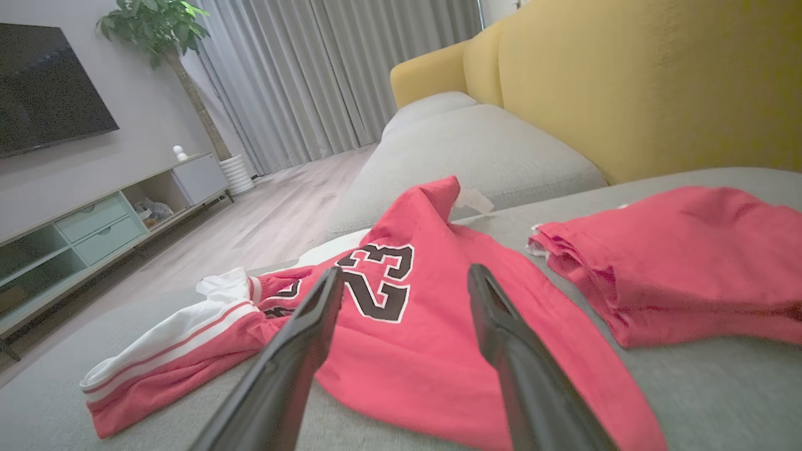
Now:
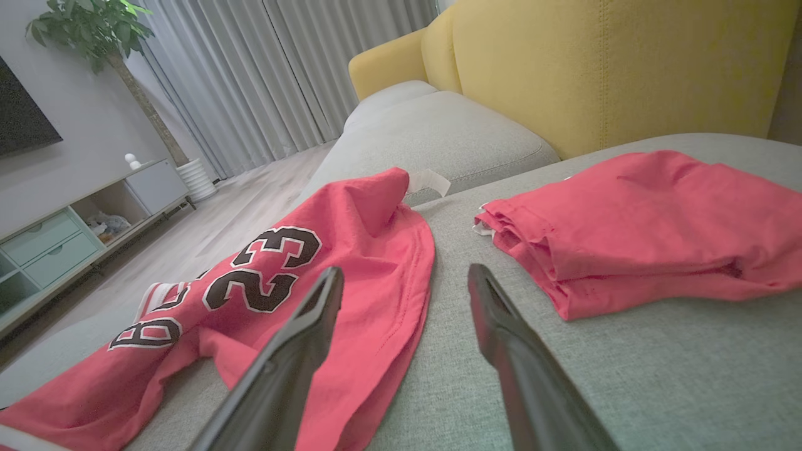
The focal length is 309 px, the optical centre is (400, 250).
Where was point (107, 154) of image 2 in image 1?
[157, 144]
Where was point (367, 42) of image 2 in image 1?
[409, 52]
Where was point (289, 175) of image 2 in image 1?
[324, 176]
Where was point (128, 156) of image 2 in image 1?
[176, 148]
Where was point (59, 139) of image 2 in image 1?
[116, 128]
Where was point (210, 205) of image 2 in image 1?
[248, 200]
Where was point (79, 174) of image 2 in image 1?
[131, 161]
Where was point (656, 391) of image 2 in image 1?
[713, 423]
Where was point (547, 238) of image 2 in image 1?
[612, 267]
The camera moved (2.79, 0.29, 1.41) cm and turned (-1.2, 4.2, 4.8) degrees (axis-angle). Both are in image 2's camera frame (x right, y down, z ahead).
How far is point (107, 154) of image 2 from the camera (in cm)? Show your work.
In image 1: (157, 144)
Lens distortion: too large to triangulate
Estimated depth ≈ 240.2 cm
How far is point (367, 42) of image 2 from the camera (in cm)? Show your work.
In image 1: (409, 52)
Lens distortion: small
Without the rotation = (409, 52) rotated by (1.2, -4.2, -4.8) degrees = (369, 43)
Disparity in x = 369 - 367 = 2 px, too small to triangulate
Estimated depth ≈ 307.0 cm
